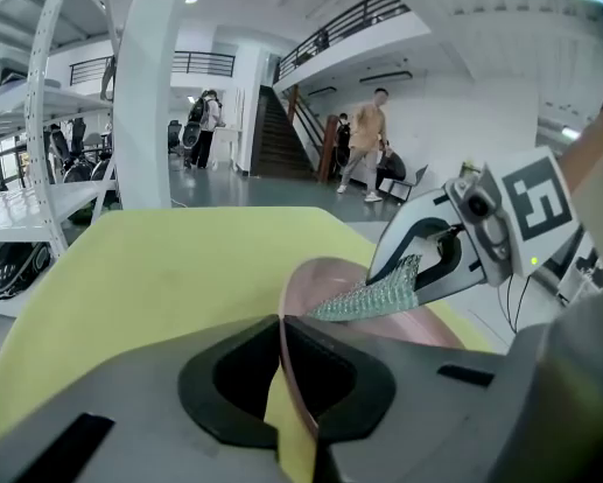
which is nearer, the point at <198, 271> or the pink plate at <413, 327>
pink plate at <413, 327>
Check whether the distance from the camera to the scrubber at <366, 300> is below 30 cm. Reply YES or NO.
YES
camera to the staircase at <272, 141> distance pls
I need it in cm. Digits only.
344.1
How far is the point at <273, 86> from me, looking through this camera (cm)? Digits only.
436.6
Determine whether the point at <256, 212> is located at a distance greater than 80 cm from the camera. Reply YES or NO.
NO
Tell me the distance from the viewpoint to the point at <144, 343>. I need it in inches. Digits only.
4.8
